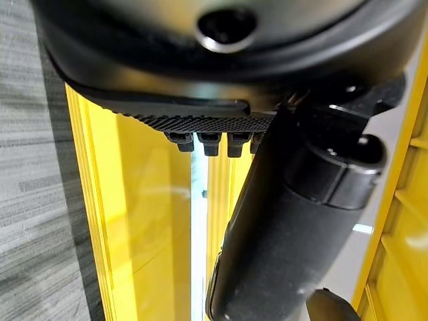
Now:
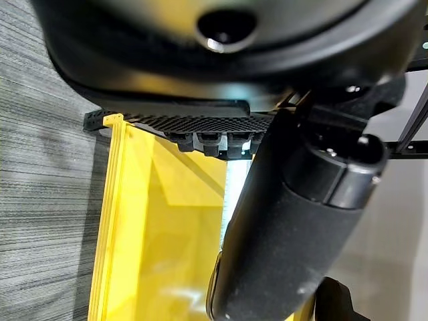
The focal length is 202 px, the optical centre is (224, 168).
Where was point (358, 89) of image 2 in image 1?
on the gripper
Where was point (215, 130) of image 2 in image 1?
on the gripper
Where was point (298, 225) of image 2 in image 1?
on the gripper
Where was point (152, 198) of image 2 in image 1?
hidden
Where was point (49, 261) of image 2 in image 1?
[24, 124]
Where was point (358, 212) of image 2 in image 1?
on the gripper
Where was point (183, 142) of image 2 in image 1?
on the gripper
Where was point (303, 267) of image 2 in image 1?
on the gripper
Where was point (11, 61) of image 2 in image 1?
out of view
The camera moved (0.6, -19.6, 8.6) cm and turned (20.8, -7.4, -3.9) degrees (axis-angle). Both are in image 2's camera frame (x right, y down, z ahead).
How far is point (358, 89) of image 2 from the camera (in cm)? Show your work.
Match in image 1: it moves with the camera, so can't triangulate
Depth by eye ≈ 5.9 cm
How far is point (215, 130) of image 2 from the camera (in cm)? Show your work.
Match in image 1: it moves with the camera, so can't triangulate
Depth by eye ≈ 10.5 cm
